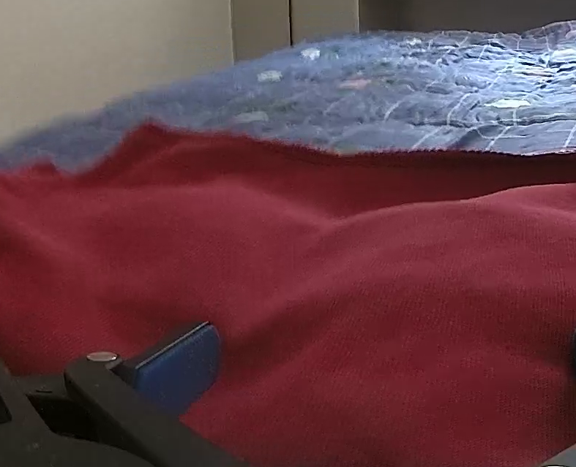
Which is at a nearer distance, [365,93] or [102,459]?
[102,459]

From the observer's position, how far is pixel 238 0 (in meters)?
2.07

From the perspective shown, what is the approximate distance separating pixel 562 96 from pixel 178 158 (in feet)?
1.42

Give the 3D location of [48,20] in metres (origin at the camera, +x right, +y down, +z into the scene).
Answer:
(-0.704, -0.574, 1.363)

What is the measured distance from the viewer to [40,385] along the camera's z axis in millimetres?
91

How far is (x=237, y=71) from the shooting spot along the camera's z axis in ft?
2.88

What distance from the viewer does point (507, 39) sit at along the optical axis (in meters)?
1.15

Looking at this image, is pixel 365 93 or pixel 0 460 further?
pixel 365 93

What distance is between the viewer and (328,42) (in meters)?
1.18

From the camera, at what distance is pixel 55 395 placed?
0.288ft

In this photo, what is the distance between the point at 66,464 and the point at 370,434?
80 mm

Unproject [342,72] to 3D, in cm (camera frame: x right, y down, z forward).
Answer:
(7.7, -24.0, 79.2)

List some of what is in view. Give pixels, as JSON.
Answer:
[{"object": "dark red garment", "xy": [426, 274]}, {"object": "blue checked bedspread", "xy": [537, 84]}]

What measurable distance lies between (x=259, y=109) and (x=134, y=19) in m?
1.30

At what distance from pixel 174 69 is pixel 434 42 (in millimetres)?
1055

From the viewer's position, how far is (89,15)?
1.49m

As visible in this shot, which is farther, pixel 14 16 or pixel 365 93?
pixel 14 16

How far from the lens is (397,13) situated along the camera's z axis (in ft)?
6.80
